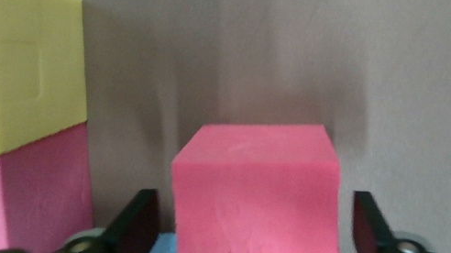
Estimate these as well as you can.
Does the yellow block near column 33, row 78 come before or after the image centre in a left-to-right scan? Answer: before
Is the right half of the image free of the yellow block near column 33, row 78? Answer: yes
